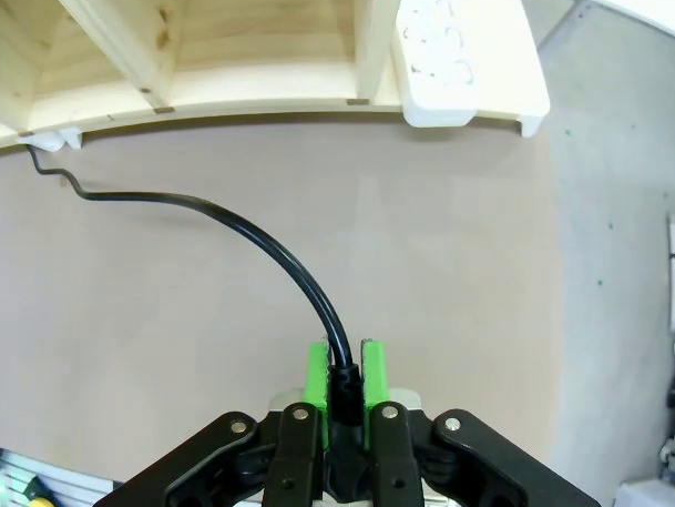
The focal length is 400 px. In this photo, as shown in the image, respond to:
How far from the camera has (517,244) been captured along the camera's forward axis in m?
0.413

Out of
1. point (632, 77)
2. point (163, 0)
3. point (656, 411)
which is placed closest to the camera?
point (163, 0)

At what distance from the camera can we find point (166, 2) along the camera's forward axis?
30.5 centimetres

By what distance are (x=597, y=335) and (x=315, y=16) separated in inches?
59.07

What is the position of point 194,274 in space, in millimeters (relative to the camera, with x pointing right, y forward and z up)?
(-148, 400, -22)

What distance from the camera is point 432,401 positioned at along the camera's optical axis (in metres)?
0.393

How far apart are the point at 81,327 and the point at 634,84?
221.7 cm

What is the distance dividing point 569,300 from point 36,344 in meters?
1.543

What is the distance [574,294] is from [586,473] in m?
0.753

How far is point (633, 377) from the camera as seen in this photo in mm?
1286

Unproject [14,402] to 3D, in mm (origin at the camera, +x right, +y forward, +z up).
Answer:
(-419, 374, -190)

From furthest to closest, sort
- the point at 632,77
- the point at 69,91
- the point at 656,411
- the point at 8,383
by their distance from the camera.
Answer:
the point at 632,77
the point at 656,411
the point at 8,383
the point at 69,91

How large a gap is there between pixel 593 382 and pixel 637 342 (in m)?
0.282

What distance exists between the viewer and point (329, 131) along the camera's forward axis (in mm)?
419

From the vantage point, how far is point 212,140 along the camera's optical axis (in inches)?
16.33

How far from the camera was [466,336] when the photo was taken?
40.1 cm

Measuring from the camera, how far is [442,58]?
33.9 cm

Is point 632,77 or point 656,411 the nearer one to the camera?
point 656,411

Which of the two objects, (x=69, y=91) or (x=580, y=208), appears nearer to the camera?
(x=69, y=91)

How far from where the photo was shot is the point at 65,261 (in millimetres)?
396

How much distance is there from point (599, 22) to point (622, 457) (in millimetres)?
2046

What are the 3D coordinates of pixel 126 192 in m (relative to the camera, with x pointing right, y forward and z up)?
(-0.220, 0.378, 0.064)

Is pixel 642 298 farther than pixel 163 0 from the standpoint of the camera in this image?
Yes
